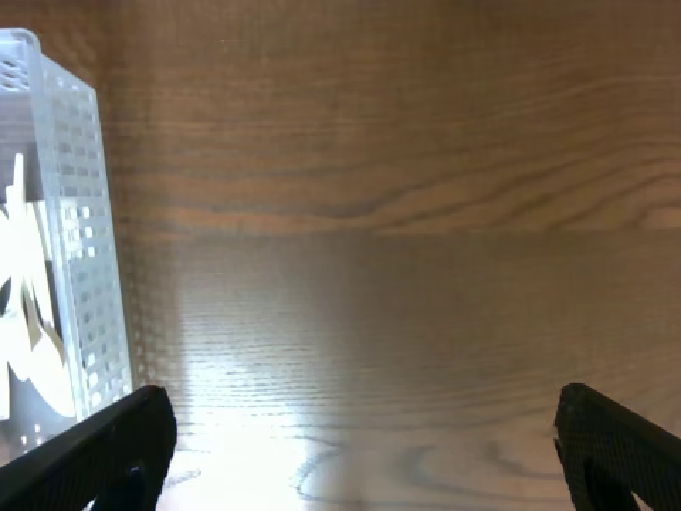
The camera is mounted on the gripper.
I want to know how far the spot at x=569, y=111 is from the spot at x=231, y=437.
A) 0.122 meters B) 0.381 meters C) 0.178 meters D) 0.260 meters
B
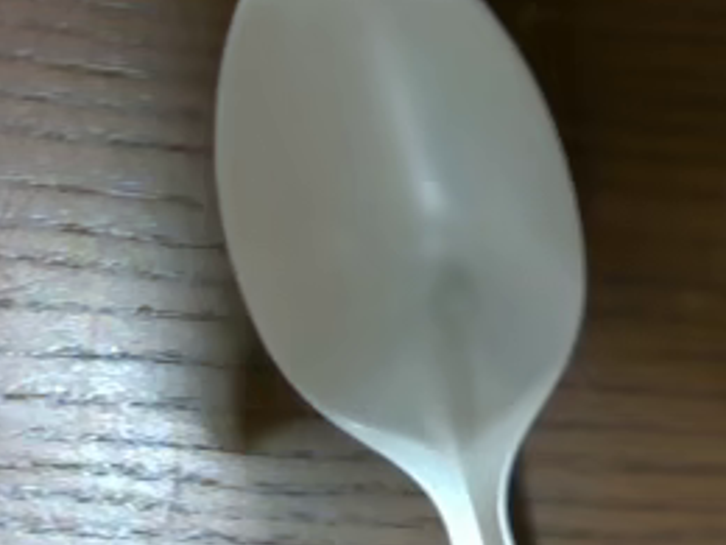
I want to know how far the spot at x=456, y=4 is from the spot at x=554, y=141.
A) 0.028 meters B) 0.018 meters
B
